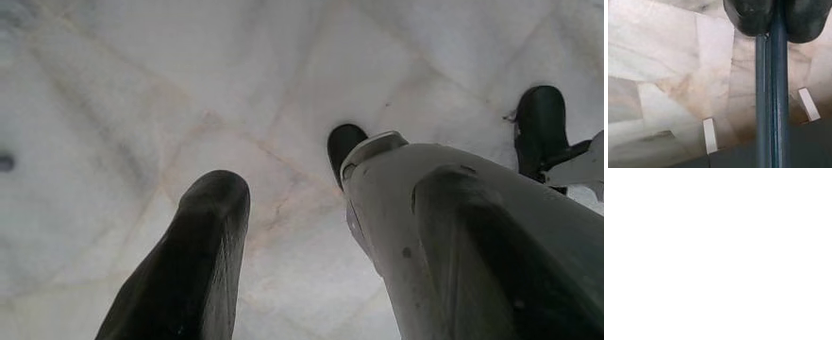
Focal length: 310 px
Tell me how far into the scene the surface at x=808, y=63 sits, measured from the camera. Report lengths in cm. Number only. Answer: 117.4
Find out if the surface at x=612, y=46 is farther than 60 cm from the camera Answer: yes
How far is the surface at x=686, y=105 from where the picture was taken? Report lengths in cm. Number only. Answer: 123.5
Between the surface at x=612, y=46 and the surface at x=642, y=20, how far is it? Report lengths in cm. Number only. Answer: 12.9
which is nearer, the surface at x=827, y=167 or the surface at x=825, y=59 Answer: surface at x=827, y=167
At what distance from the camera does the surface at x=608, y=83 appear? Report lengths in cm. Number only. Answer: 108.9
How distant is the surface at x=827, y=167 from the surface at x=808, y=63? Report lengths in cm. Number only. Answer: 40.8
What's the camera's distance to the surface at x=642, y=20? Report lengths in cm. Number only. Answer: 93.3
